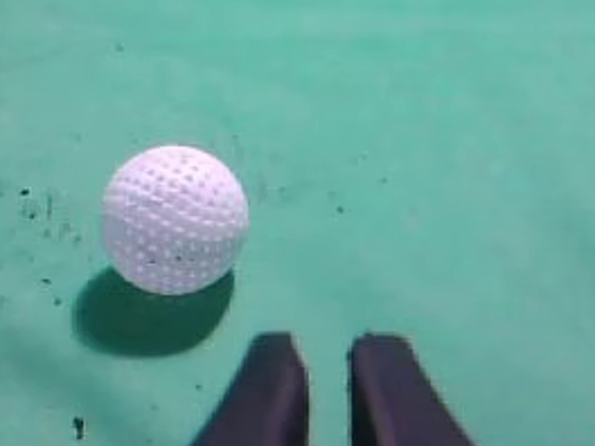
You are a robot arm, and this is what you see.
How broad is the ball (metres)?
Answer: 0.037 m
